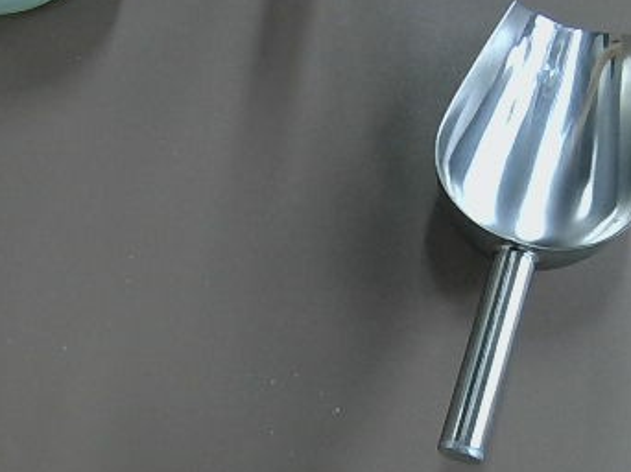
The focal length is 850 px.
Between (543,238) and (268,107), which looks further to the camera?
(268,107)

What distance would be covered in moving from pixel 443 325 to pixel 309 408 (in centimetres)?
7.6

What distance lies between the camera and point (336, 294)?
0.414 meters

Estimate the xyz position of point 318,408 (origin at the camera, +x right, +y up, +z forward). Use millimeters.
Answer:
(1, -81, 396)

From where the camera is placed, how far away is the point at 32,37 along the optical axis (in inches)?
18.34

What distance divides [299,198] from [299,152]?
0.082 ft

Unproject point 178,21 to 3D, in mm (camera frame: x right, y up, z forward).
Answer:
(-73, 113, 465)

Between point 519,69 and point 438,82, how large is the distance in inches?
1.72

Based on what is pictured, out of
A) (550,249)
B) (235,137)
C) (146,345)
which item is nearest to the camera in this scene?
(550,249)

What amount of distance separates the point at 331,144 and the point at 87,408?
177mm

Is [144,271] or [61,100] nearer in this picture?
[144,271]

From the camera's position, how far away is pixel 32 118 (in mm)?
451

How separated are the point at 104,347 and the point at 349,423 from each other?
4.89 inches

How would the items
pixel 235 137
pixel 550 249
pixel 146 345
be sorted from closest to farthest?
1. pixel 550 249
2. pixel 146 345
3. pixel 235 137

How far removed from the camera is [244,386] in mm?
401

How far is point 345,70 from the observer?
0.451 metres

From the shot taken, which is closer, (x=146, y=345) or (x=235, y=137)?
(x=146, y=345)

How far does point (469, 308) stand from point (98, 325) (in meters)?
0.180

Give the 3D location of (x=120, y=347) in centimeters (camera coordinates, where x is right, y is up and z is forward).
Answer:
(-9.4, -5.4, 41.0)

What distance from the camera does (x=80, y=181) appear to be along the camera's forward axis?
0.438 metres

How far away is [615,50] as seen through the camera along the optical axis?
42.2 centimetres

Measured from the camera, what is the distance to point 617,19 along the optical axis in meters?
0.454

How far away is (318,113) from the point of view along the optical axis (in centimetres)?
44.4
